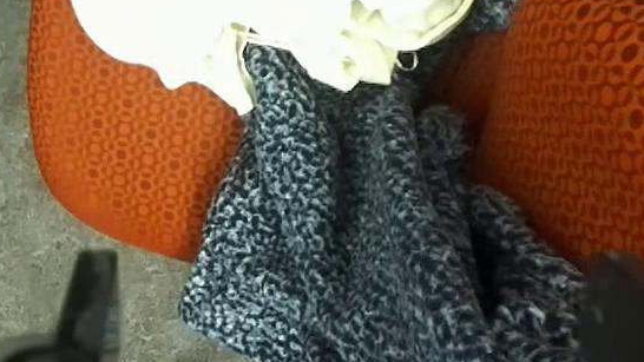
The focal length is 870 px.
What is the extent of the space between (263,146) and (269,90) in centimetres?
5.4

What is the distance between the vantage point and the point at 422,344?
599 mm

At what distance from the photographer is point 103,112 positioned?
3.012ft

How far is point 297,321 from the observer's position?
827mm

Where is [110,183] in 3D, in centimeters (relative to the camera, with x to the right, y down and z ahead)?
(-23.8, 0.3, 95.3)

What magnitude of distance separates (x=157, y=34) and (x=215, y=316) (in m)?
0.31

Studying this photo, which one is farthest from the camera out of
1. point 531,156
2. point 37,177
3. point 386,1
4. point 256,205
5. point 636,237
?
point 37,177

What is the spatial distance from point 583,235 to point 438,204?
0.357 feet

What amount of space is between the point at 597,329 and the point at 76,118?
83.4 centimetres

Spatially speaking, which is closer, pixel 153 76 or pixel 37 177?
pixel 153 76

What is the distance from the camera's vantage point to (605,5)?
0.58 meters

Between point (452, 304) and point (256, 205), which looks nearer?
point (452, 304)

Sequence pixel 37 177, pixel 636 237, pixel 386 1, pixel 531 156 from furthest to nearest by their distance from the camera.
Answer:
1. pixel 37 177
2. pixel 386 1
3. pixel 531 156
4. pixel 636 237

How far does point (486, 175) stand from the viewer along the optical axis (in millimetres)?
750

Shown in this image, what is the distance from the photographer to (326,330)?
29.52 inches

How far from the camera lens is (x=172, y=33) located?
0.81 metres

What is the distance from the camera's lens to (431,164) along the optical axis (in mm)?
730

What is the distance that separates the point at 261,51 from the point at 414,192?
0.800ft

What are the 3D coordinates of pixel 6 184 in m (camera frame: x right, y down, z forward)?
(-0.592, 0.007, 1.559)

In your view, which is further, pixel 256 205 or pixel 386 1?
pixel 256 205

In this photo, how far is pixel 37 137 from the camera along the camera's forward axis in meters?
0.98

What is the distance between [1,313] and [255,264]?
1067 millimetres

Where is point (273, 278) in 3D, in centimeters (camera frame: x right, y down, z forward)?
(-4.9, 9.5, 84.2)
